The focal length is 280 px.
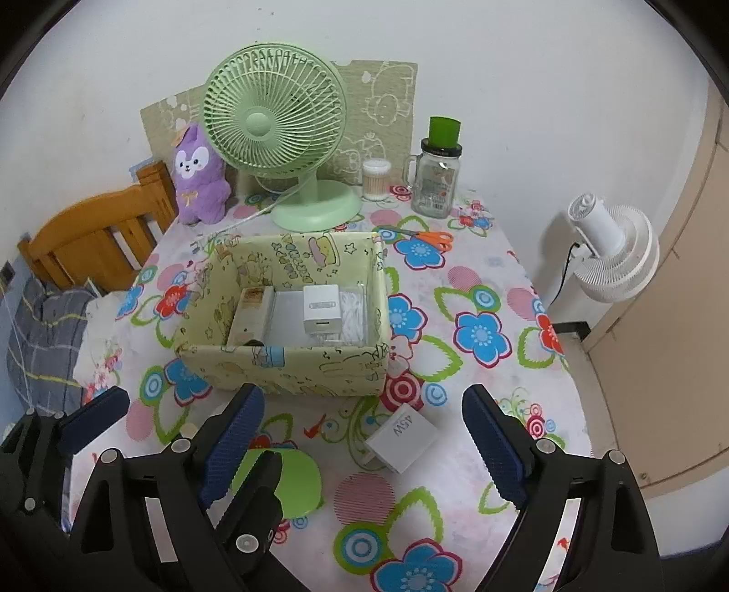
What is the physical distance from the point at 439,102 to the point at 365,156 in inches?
7.98

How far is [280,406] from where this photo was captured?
283 millimetres

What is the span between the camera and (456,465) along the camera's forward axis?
24.1 cm

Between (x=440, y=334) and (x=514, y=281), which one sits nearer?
(x=440, y=334)

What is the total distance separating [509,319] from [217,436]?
0.374 metres

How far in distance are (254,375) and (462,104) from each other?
1.975ft

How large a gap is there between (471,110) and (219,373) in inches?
24.94

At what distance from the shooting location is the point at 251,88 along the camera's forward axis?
23.9 centimetres

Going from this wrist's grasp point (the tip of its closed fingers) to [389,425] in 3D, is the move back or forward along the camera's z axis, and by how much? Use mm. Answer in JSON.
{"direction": "forward", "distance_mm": 118}

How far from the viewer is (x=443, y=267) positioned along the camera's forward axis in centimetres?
41.2

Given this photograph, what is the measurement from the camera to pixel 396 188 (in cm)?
57.0

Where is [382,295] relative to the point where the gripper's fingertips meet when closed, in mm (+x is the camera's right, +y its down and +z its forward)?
(17, -51, 121)

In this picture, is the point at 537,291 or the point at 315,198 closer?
the point at 315,198

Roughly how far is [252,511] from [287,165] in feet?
1.307

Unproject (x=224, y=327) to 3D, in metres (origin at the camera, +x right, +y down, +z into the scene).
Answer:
(-0.163, 0.018, 0.303)

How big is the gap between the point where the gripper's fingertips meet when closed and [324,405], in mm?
172

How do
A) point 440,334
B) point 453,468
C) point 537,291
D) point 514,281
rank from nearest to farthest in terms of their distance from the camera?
point 453,468
point 440,334
point 514,281
point 537,291

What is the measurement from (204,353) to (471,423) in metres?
0.210

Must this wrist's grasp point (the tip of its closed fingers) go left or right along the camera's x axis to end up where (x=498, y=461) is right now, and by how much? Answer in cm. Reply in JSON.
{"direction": "right", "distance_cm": 4.3}

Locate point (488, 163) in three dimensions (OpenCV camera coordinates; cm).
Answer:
(29.3, -34.6, 53.9)

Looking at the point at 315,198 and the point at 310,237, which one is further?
the point at 315,198

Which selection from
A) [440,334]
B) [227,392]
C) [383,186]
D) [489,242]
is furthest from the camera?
[383,186]

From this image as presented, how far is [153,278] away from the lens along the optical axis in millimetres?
412

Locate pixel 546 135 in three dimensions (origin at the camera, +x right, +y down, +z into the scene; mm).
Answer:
(437, -417, 459)

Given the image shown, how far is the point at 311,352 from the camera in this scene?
214 mm

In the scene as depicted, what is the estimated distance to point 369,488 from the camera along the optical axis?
231 millimetres

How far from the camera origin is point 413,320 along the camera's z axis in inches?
13.85
